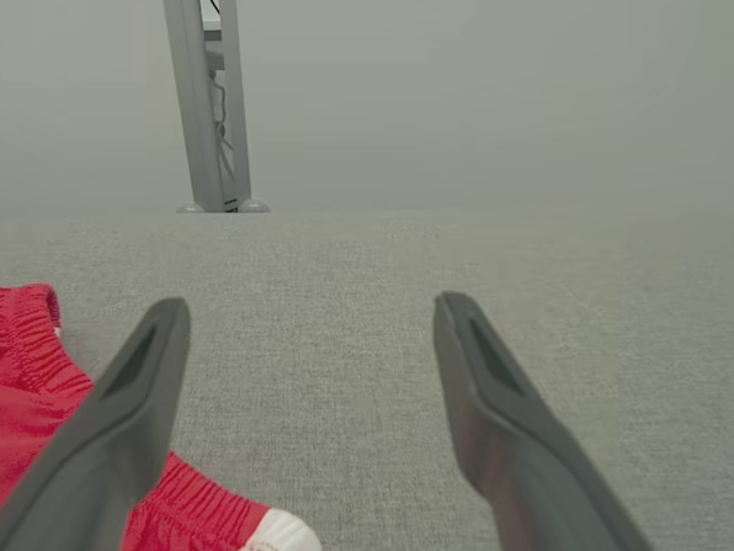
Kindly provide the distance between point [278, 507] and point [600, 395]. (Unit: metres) ~0.14m
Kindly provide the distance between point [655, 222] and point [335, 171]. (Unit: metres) ~0.37m
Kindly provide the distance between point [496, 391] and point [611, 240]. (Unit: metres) ~0.35m
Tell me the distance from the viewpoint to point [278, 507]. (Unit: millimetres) ~205mm
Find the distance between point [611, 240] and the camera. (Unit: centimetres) ~40cm
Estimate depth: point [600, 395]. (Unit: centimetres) ~26cm
